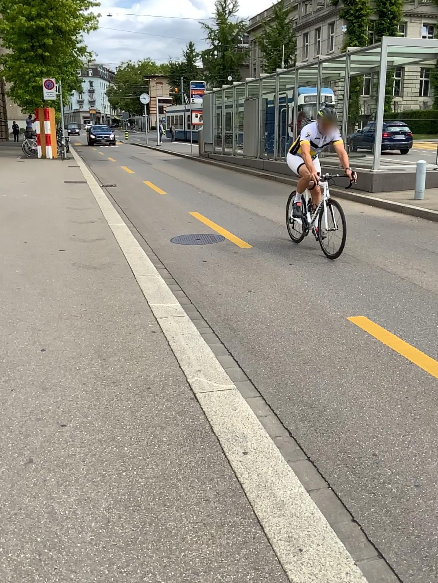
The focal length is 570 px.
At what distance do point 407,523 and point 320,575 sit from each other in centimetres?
55

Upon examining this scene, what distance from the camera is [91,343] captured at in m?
3.78

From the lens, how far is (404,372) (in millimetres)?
3505

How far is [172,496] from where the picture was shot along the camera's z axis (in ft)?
7.36

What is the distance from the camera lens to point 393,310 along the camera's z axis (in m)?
4.67

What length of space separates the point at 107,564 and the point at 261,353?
217 centimetres

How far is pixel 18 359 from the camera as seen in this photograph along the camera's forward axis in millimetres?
3503

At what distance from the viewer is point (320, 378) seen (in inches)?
138

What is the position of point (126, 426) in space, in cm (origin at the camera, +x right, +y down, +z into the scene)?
(-44, 64, 275)

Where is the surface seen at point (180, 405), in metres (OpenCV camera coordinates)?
(-0.20, 0.59, 2.99)

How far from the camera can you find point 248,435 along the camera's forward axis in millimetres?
2725

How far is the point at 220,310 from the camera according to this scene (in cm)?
474

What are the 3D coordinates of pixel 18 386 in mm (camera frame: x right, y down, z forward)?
(-1083, 513, 3146)

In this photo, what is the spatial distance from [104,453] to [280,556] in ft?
3.04

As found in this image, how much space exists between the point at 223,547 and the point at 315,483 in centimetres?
67

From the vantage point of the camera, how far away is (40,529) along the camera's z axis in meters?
2.06

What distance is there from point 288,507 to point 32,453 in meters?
1.12

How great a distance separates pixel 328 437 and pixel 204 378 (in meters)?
0.80
